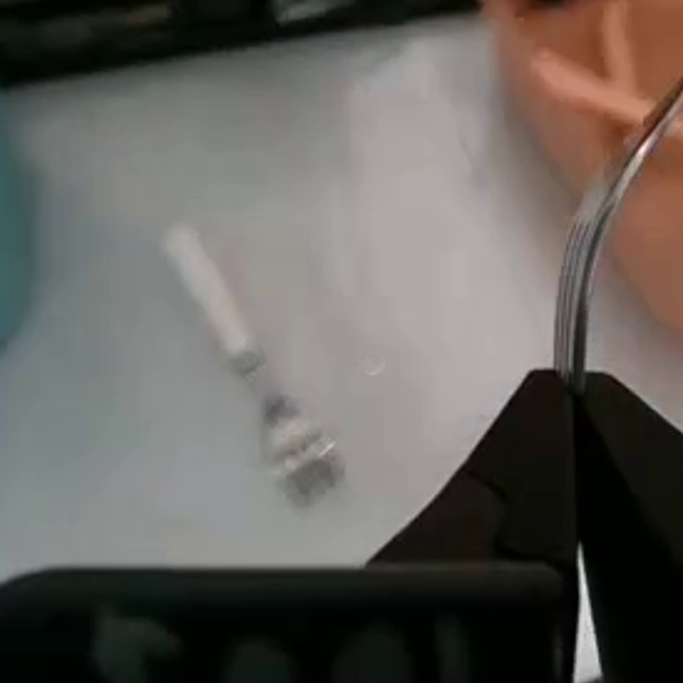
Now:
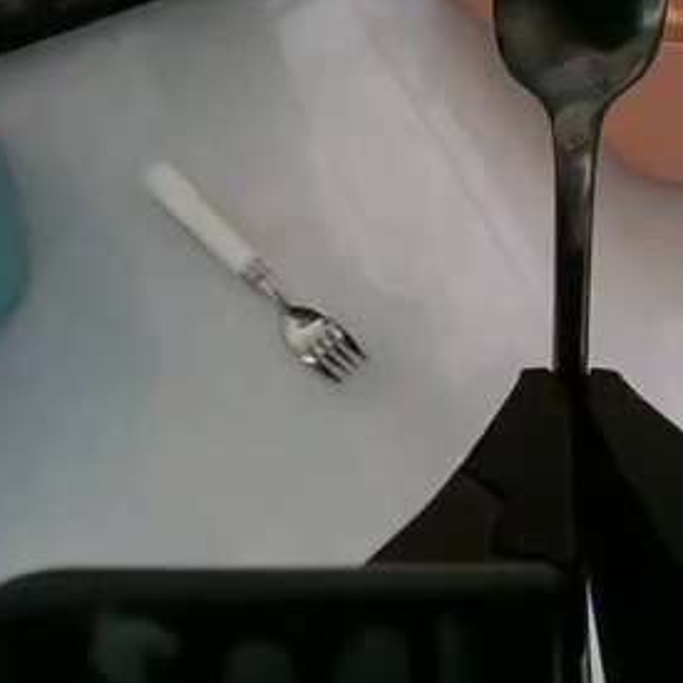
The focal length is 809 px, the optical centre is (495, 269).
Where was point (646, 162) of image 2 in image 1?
[681, 326]
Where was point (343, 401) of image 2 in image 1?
[311, 521]
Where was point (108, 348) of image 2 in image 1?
[84, 411]
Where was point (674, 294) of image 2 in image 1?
out of view
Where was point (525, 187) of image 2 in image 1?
[549, 324]
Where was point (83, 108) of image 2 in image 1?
[122, 149]
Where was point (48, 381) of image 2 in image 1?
[16, 433]
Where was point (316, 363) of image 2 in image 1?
[292, 472]
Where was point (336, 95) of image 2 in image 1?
[376, 186]
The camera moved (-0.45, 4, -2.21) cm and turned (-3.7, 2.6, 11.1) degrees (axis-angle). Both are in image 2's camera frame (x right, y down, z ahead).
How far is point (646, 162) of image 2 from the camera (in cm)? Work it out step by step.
Same point in image 1: (681, 326)
Lens distortion: small
With the camera's turn undone = (681, 326) rotated by (3.7, -2.6, -11.1) degrees = (645, 241)
Parallax in y = 241 − 162 = 79 px
Pixels from centre = 241 − 269 = -28 px
Depth = (focal length × move down − pixels from centre × move ahead) ÷ parallax = (809 × 4 − (-28) × (-2.21)) ÷ 79 = (3236 − 61.88) ÷ 79 = 3174.12 ÷ 79 = 40.2 cm
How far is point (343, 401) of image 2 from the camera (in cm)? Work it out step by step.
Same point in image 1: (311, 521)
Lens distortion: small
With the camera's turn undone = (311, 521) rotated by (3.7, -2.6, -11.1) degrees = (323, 501)
Parallax in y = 501 − 401 = 100 px
Pixels from centre = 501 − 269 = 232 px
Depth = (focal length × move down − pixels from centre × move ahead) ÷ parallax = (809 × 4 − 232 × (-2.21)) ÷ 100 = (3236 − (-512.72)) ÷ 100 = 3748.72 ÷ 100 = 37.5 cm
